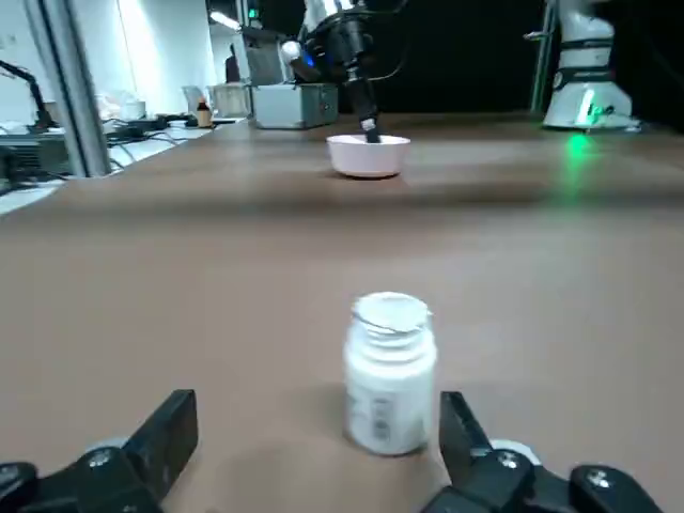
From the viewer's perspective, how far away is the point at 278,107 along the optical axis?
1.198 m

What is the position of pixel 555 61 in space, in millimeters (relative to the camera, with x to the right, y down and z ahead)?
(819, -780, 1593)

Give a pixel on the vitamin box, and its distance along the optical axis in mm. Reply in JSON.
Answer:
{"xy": [390, 374], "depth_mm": 145}

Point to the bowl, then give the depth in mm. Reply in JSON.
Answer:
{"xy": [369, 155], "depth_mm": 555}

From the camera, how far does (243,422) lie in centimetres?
17.7

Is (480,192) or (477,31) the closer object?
(480,192)

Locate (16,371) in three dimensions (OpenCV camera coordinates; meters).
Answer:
(-0.170, 0.057, 0.214)

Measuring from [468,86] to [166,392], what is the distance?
177.9 cm

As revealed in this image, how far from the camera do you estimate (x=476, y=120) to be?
133.3 centimetres

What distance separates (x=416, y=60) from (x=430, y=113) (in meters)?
0.246

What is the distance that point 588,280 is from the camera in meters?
0.289

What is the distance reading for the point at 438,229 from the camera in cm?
39.2

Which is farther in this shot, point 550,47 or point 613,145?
point 550,47

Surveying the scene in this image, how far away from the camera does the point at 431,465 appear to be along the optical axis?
0.156 meters

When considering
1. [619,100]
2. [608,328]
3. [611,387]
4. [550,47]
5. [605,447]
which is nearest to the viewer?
[605,447]

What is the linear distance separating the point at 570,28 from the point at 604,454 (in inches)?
45.70

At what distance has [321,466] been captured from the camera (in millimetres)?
157

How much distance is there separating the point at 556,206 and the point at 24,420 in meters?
0.477

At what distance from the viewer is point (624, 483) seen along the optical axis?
0.283 ft
